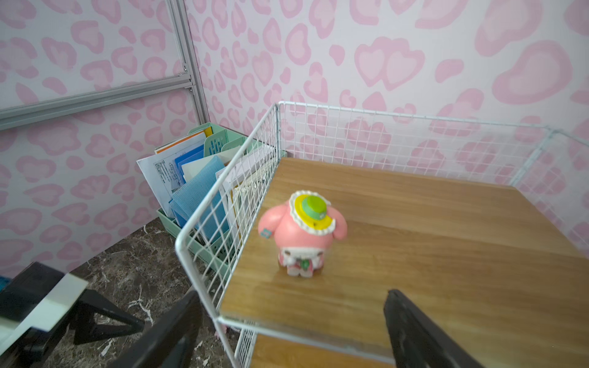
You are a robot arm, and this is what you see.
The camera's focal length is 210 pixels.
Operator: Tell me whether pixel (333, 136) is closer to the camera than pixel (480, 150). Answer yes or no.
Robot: no
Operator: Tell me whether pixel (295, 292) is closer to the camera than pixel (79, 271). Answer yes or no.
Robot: yes
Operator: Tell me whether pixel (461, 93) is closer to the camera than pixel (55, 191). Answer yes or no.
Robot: yes
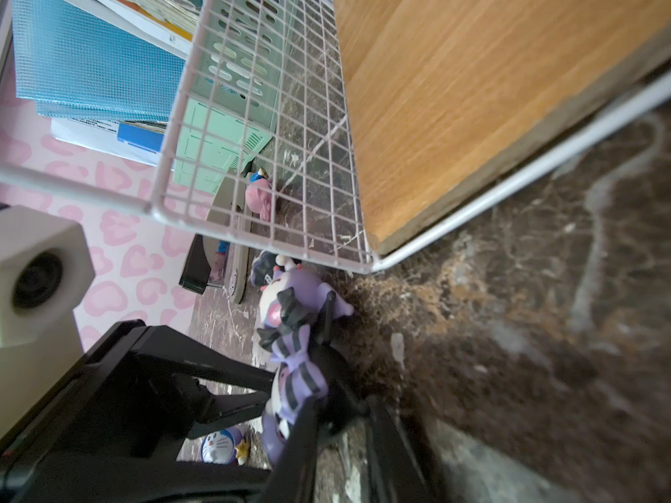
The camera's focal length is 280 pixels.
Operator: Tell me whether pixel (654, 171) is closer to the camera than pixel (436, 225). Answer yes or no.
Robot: yes
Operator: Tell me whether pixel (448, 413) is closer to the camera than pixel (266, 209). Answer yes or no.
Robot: yes
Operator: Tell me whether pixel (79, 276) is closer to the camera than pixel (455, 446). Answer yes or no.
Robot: no
